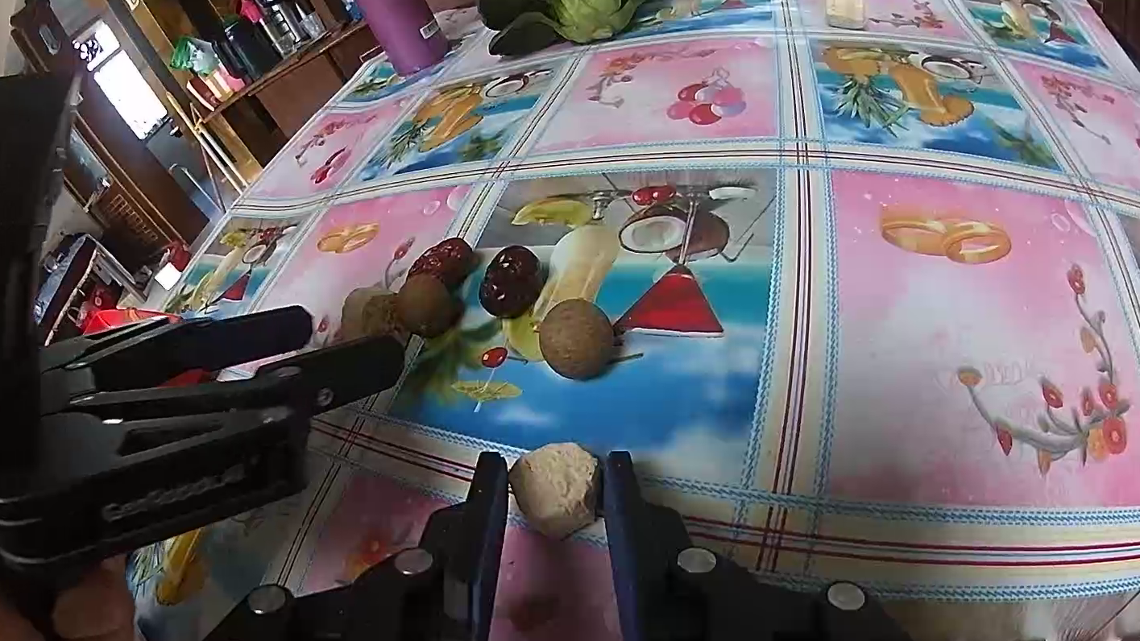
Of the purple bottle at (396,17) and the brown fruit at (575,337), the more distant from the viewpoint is the purple bottle.
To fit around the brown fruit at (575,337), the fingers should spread 2.3 cm.
